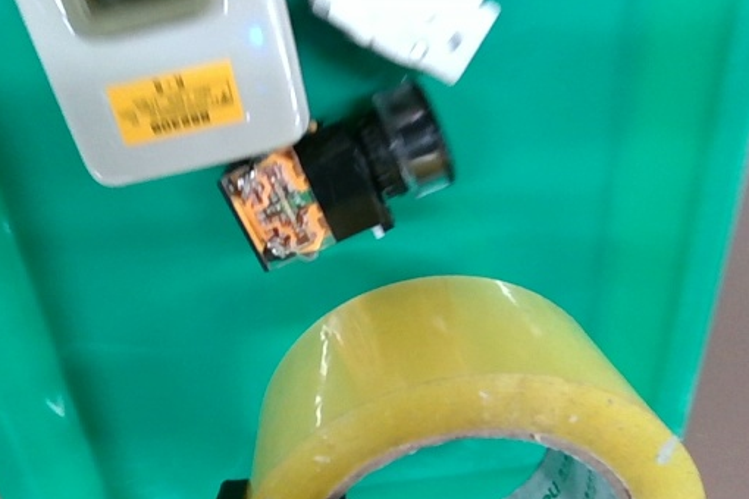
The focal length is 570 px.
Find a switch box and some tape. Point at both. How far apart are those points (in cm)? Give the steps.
Switch box: at (144, 49), depth ≈ 12.8 cm
Tape: at (478, 455), depth ≈ 25.6 cm
Gap across the image ≈ 16.9 cm
Depth gap = 25.6 - 12.8 = 12.8 cm
Total distance = sqrt(gap across the image^2 + depth gap^2) = sqrt(16.9^2 + 12.8^2) = 21.2 cm
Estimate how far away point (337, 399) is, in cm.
11.4
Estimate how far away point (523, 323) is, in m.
0.120
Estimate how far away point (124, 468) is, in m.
0.244
